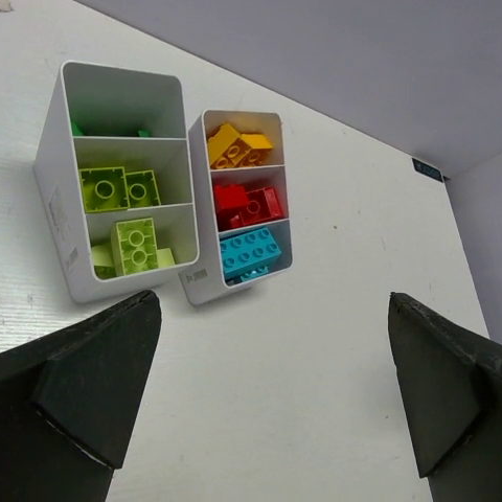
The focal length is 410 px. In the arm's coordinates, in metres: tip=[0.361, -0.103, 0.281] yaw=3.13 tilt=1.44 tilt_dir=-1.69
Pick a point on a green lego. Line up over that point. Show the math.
Green lego: pixel (103, 183)
Where the gripper would land: (75, 401)
Offset right in the picture: about -0.041 m, ignoring height (the point only appears right of the landing spot because of the viewpoint)
Offset up in the picture: about 0.137 m
Picture right, in the arm's axes = (cos(yaw), sin(yaw)) = (cos(3.13), sin(3.13)) = (-1.000, 0.012)
Picture up, in the arm's axes = (-sin(yaw), cos(yaw)) = (-0.012, -1.000)
Move = offset right * picture right + offset up * picture up = -0.041 * (-1.000, 0.012) + 0.137 * (-0.012, -1.000) = (0.039, -0.137) m
New position = tip + move = (0.361, -0.103) + (0.039, -0.137) = (0.400, -0.240) m
Distance to move = sqrt(0.039^2 + (-0.137)^2) = 0.142 m
Lined up already (within 0.02 m)? 0.142 >= 0.02, so no
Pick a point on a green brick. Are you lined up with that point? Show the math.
Green brick: pixel (142, 187)
Where the gripper would land: (75, 401)
Offset right in the picture: about -0.009 m, ignoring height (the point only appears right of the landing spot because of the viewpoint)
Offset up in the picture: about 0.155 m
Picture right, in the arm's axes = (cos(yaw), sin(yaw)) = (cos(3.13), sin(3.13)) = (-1.000, 0.012)
Picture up, in the arm's axes = (-sin(yaw), cos(yaw)) = (-0.012, -1.000)
Move = offset right * picture right + offset up * picture up = -0.009 * (-1.000, 0.012) + 0.155 * (-0.012, -1.000) = (0.007, -0.155) m
New position = tip + move = (0.361, -0.103) + (0.007, -0.155) = (0.368, -0.258) m
Distance to move = sqrt(0.007^2 + (-0.155)^2) = 0.155 m
Lined up (within 0.02 m)? 0.155 >= 0.02, so no
